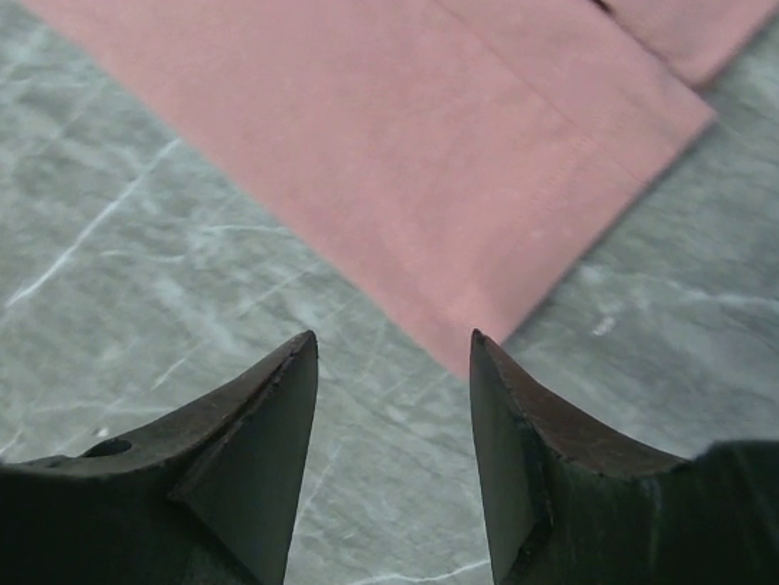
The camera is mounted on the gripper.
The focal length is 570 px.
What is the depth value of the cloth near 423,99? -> about 7.8 in
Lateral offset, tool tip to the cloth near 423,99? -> right 0.4 in
